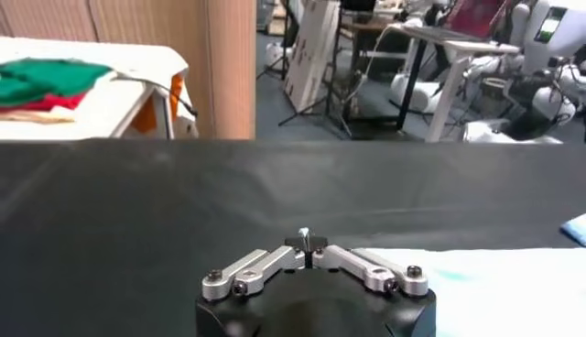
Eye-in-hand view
further back: point column 498, row 111 or the T-shirt @ column 494, row 274:
Point column 498, row 111
more distant of point column 299, row 195 / point column 308, row 91:
Point column 308, row 91
depth at point column 452, row 183:
384mm
